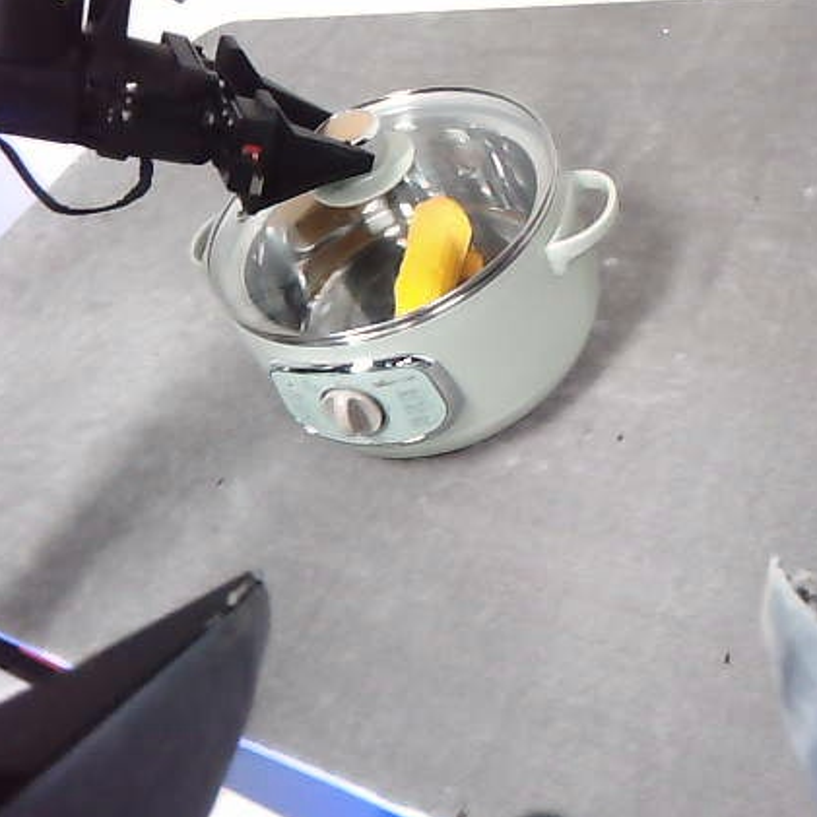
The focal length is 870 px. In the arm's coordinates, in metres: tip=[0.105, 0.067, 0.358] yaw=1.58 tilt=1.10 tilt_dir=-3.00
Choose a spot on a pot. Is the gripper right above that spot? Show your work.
Pot: pixel (499, 361)
Going straight down, the gripper lands: below the image
Offset right in the image ≈ -0.084 m
Offset up in the image ≈ 0.317 m
Image right, in the arm's axes = (cos(yaw), sin(yaw)) = (cos(1.58), sin(1.58)) = (-0.009, 1.000)
Image up, in the arm's axes = (-sin(yaw), cos(yaw)) = (-1.000, -0.009)
Move = offset right * image right + offset up * image up = -0.084 * (-0.009, 1.000) + 0.317 * (-1.000, -0.009) = (-0.316, -0.087) m
New position = tip + move = (0.105, 0.067) + (-0.316, -0.087) = (-0.211, -0.020) m
Length of the move = sqrt((-0.316)^2 + (-0.087)^2) = 0.328 m
Lined up (within 0.02 m)? 0.328 >= 0.02, so no
